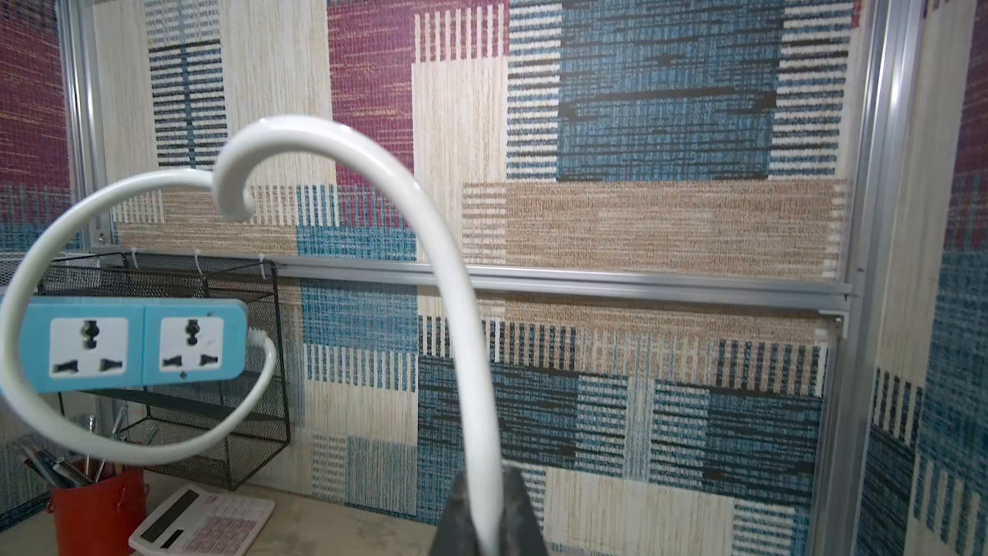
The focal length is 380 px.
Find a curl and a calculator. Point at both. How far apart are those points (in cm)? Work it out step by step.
Curl: pixel (456, 281), depth ≈ 8.5 cm
Calculator: pixel (201, 524), depth ≈ 57.1 cm
Gap across the image ≈ 53.8 cm
Depth gap = 57.1 - 8.5 = 48.6 cm
Distance = √(gap across the image² + depth gap²) = √(53.8² + 48.6²) = 72.5 cm
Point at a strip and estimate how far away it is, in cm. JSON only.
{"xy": [122, 348], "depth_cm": 23.3}
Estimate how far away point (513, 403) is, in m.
0.59
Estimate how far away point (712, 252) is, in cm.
48.0
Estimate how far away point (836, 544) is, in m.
0.46
